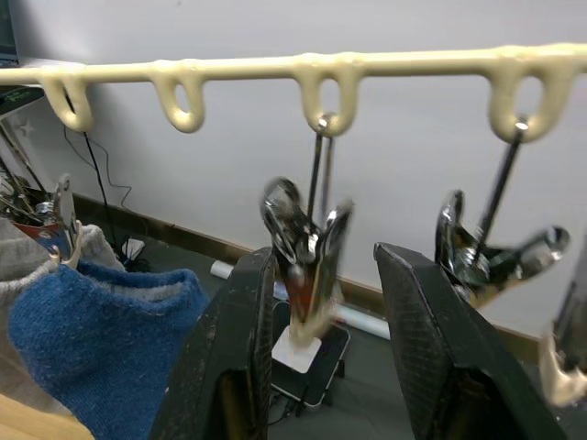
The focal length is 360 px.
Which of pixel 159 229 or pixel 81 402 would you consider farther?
pixel 159 229

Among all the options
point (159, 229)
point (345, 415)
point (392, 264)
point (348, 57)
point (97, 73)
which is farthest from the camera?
point (159, 229)

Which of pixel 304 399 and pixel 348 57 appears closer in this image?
pixel 348 57

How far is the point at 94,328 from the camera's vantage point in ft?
0.477

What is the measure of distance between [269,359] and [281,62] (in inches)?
3.97

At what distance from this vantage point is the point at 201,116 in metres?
0.152

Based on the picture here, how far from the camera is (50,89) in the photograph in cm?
15.4

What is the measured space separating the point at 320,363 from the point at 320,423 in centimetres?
13.4

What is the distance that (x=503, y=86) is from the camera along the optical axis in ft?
0.389

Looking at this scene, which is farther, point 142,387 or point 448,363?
point 142,387

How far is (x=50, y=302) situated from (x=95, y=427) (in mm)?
71

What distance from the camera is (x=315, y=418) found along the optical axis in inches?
32.59

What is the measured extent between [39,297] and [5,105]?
33.76 inches

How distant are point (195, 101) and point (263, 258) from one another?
8.5cm

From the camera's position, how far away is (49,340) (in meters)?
0.133

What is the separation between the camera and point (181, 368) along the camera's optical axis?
0.209ft

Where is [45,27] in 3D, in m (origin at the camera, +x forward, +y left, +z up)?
(0.841, 0.597, 0.463)

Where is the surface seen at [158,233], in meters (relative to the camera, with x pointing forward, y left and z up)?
(1.196, 0.458, -0.042)

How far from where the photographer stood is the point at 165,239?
3.950 feet

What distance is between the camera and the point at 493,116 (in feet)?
0.430

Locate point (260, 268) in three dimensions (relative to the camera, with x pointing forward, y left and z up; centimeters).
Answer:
(8.5, 0.8, -1.1)

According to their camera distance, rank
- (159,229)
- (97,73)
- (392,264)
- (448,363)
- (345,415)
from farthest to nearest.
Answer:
(159,229) > (345,415) > (97,73) > (392,264) > (448,363)
